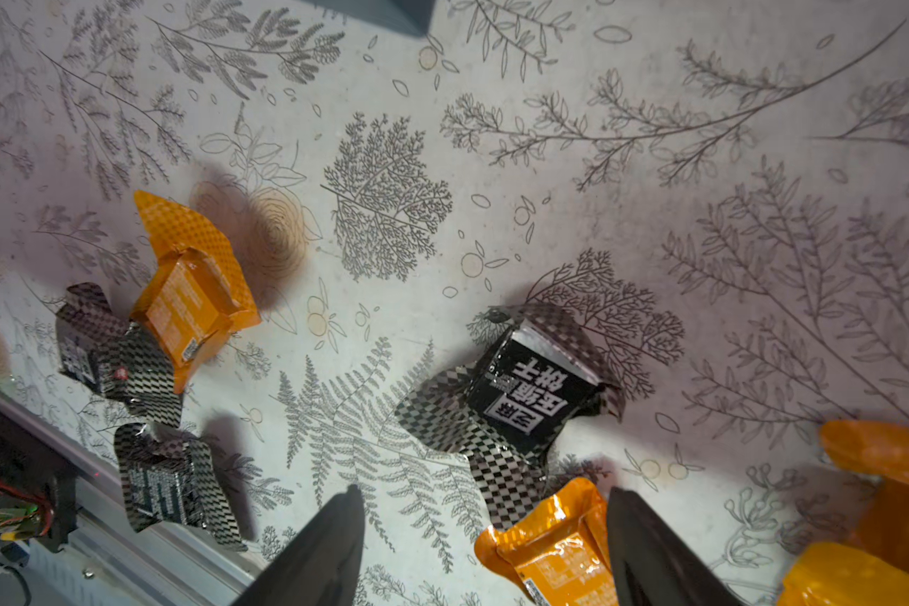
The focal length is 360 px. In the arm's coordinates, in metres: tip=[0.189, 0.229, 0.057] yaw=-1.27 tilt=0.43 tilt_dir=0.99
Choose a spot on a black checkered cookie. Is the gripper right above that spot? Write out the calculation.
Black checkered cookie: pixel (530, 397)
Where the gripper would land: (510, 451)
Error right in the image ≈ 0.008 m
Error up in the image ≈ 0.022 m
Image right, in the arm's axes = (cos(yaw), sin(yaw)) = (cos(-1.27), sin(-1.27)) = (0.296, -0.955)
Image up, in the arm's axes = (-sin(yaw), cos(yaw)) = (0.955, 0.296)
Move = error right × image right + error up × image up = 0.008 × (0.296, -0.955) + 0.022 × (0.955, 0.296) = (0.023, -0.001) m
Goal = tip + move = (0.189, 0.229) + (0.023, -0.001) = (0.212, 0.228) m
Length of the move = √(0.023² + (-0.001)²) = 0.023 m
Lined up (within 0.02 m)? 0.023 ≥ 0.02, so no
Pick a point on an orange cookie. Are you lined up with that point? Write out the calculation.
Orange cookie: pixel (558, 558)
Where the gripper would land: (510, 451)
Error right in the image ≈ 0.018 m
Error up in the image ≈ -0.034 m
Image right, in the arm's axes = (cos(yaw), sin(yaw)) = (cos(-1.27), sin(-1.27)) = (0.296, -0.955)
Image up, in the arm's axes = (-sin(yaw), cos(yaw)) = (0.955, 0.296)
Move = error right × image right + error up × image up = 0.018 × (0.296, -0.955) + (-0.034) × (0.955, 0.296) = (-0.027, -0.027) m
Goal = tip + move = (0.189, 0.229) + (-0.027, -0.027) = (0.162, 0.202) m
Length of the move = √((-0.027)² + (-0.027)²) = 0.038 m
Lined up (within 0.02 m)? 0.038 ≥ 0.02, so no
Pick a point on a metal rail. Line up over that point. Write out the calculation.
Metal rail: pixel (110, 552)
Where the gripper would land: (510, 451)
Error right in the image ≈ -0.295 m
Error up in the image ≈ -0.133 m
Image right, in the arm's axes = (cos(yaw), sin(yaw)) = (cos(-1.27), sin(-1.27)) = (0.296, -0.955)
Image up, in the arm's axes = (-sin(yaw), cos(yaw)) = (0.955, 0.296)
Move = error right × image right + error up × image up = -0.295 × (0.296, -0.955) + (-0.133) × (0.955, 0.296) = (-0.214, 0.242) m
Goal = tip + move = (0.189, 0.229) + (-0.214, 0.242) = (-0.025, 0.471) m
Length of the move = √((-0.214)² + 0.242²) = 0.323 m
Lined up already (within 0.02 m)? 0.323 ≥ 0.02, so no
